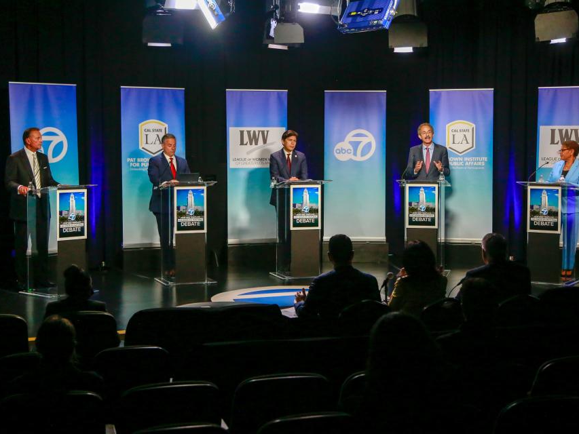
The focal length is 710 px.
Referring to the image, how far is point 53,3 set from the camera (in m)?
9.52

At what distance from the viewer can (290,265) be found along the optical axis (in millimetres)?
9134

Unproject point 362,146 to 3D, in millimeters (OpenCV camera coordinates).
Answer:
(1114, -1067, 10750)

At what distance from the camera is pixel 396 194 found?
1124cm

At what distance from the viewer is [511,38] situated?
10.4 metres

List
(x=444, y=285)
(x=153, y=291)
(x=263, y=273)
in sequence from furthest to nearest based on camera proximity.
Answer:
(x=263, y=273)
(x=153, y=291)
(x=444, y=285)

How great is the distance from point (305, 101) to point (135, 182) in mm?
2959

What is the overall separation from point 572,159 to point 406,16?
119 inches

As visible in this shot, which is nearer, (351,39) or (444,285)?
(444,285)

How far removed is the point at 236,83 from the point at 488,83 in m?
3.77

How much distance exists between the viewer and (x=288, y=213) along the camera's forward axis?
904 centimetres

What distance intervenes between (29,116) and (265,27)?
3.44 meters

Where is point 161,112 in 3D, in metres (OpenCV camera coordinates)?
(-1.81, -1.49, 10.07)

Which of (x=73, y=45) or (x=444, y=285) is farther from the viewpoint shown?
(x=73, y=45)

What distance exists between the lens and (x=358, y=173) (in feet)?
35.3

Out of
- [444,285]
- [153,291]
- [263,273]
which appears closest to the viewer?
[444,285]

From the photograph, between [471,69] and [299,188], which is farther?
[471,69]

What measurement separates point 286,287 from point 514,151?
14.1 feet

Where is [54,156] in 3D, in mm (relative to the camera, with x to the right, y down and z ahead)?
(-3094, -791, 9383)

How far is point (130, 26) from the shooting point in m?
10.1

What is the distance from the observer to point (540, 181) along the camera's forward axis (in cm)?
1007

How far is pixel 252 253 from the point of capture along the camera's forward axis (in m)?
10.6

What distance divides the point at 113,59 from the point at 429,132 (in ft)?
14.9
